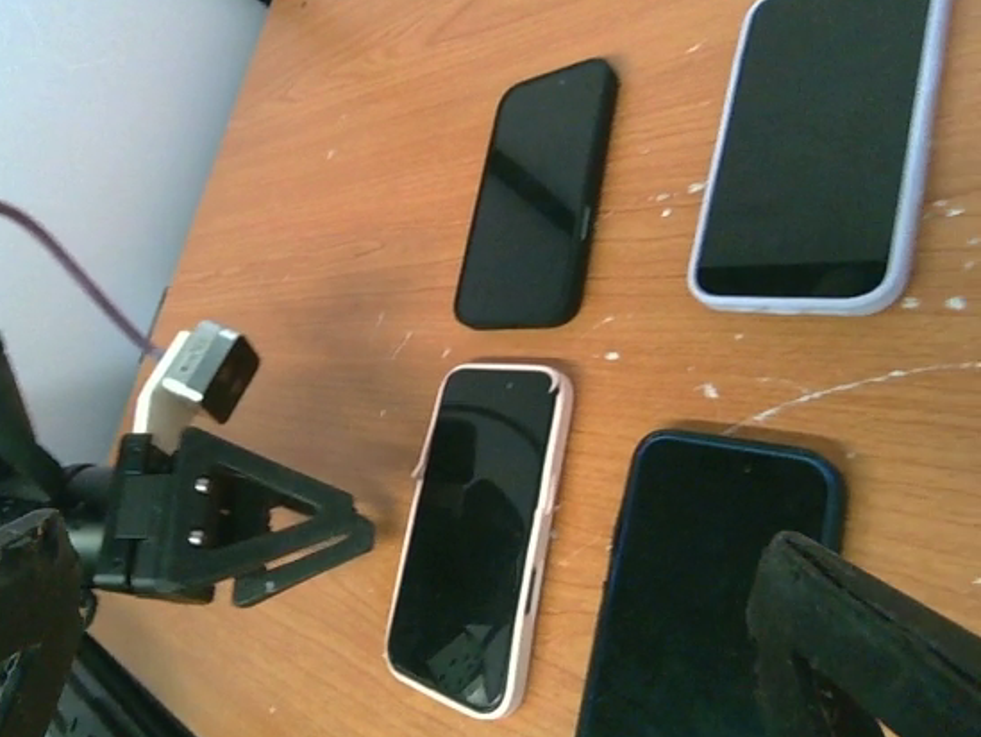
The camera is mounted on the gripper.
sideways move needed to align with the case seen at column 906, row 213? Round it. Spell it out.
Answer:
Seventeen centimetres to the right
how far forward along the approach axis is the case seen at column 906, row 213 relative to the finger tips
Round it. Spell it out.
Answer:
Sixteen centimetres
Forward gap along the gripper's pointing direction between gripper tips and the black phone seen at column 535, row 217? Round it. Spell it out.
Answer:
Twenty-eight centimetres
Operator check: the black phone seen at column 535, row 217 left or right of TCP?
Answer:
Right
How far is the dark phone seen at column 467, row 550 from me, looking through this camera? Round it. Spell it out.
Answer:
Thirty-two centimetres
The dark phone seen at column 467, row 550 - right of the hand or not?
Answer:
Yes
